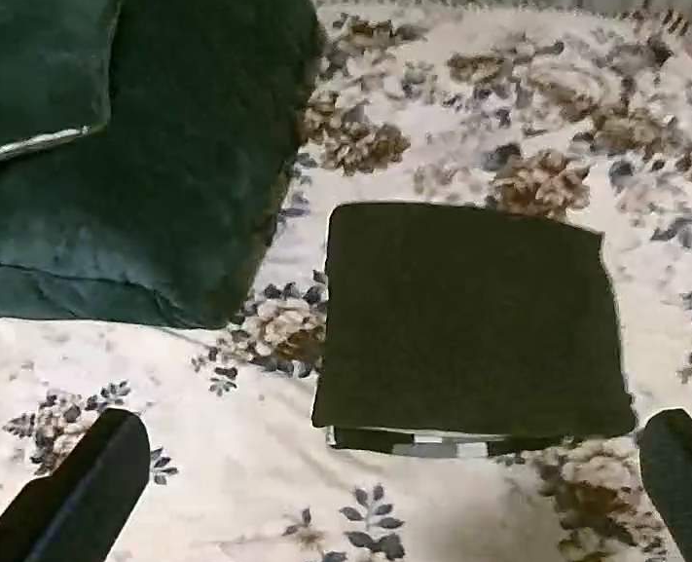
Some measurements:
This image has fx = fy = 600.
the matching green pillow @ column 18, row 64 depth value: 85 cm
